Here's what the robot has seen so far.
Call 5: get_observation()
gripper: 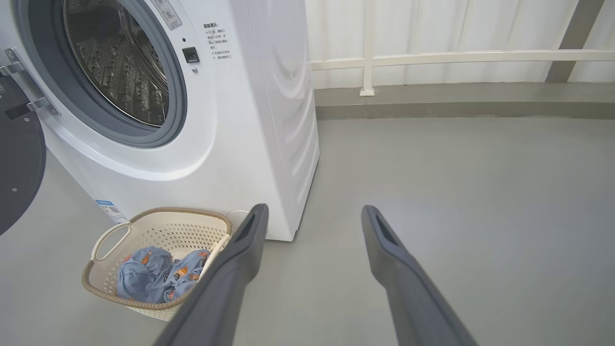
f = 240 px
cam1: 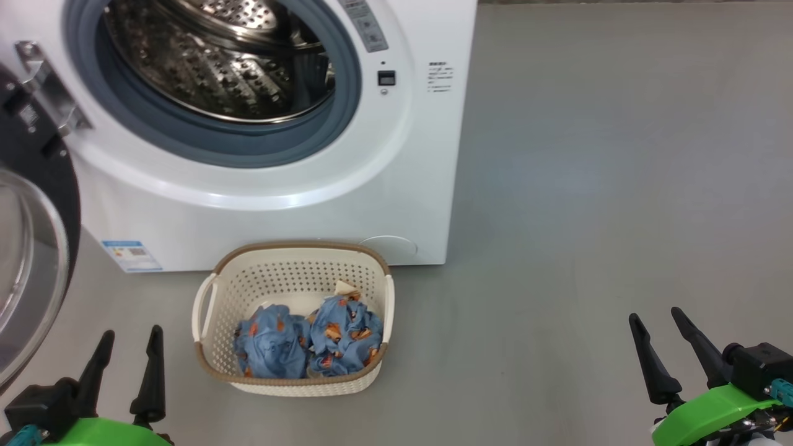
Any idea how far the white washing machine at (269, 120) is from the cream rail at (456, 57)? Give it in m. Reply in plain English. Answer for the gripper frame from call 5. The cream rail at (456, 57) lies at a distance from the white washing machine at (269, 120) of about 0.979 m.
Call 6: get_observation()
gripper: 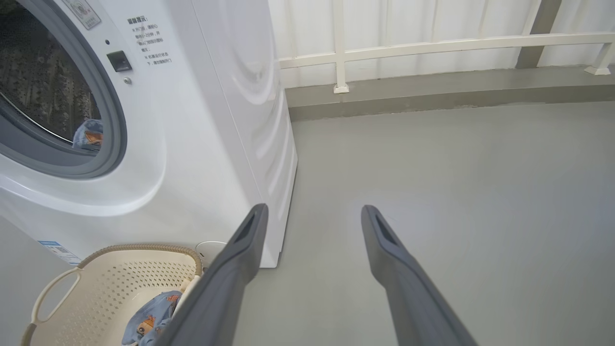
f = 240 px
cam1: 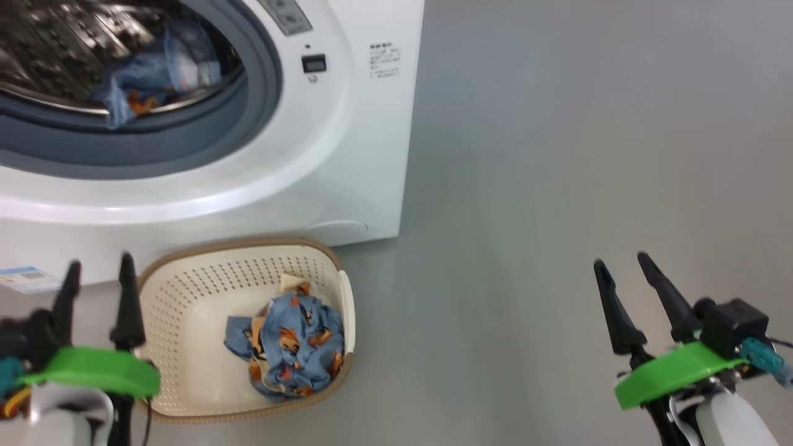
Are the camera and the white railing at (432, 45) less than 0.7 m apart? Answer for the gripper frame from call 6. no
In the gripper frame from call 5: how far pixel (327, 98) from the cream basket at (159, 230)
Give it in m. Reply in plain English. The Euclidean distance from pixel (327, 98) to the cream basket at (159, 230) measures 0.895 m.
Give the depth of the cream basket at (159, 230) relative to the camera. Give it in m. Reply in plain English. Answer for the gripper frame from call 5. In camera coordinates, the cream basket at (159, 230) has a depth of 0.594 m.
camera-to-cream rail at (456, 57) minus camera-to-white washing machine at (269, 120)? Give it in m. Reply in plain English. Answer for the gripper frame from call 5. From the camera, the cream rail at (456, 57) is more distant than the white washing machine at (269, 120) by 0.565 m.
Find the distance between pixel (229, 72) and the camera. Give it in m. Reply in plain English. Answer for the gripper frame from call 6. Relative to the camera, pixel (229, 72) sits at a depth of 0.337 m.
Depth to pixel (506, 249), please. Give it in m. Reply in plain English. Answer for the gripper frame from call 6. Pixel (506, 249) lies at roughly 0.481 m from the camera.
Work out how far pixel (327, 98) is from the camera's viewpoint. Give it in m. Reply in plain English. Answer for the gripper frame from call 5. Measured from the camera, pixel (327, 98) is 1.162 m away.
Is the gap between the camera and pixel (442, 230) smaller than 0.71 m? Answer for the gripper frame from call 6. yes
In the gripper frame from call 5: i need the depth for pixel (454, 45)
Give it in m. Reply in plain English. Pixel (454, 45) is at a depth of 0.991 m.
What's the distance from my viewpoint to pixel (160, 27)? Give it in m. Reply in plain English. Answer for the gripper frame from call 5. Pixel (160, 27) sits 0.342 m from the camera.
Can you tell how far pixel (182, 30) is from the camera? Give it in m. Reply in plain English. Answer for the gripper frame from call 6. The camera is separated from pixel (182, 30) by 0.240 m.
